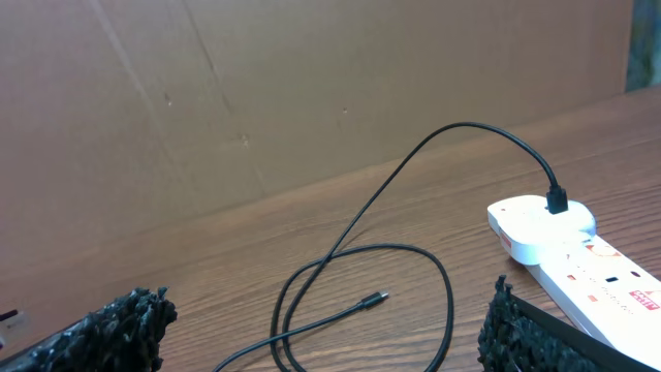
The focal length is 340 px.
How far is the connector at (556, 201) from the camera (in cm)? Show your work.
Real size: about 2.3 cm
Opposite edges: (555, 186), (558, 212)
Size in the image = sqrt((558 - 555)^2 + (212 - 186)^2) = 26 px
Distance from the camera = focal length * real size / size in the image = 340 * 2.3 / 26 = 30.1 cm
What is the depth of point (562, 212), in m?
0.28
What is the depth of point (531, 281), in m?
0.30
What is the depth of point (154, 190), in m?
0.67
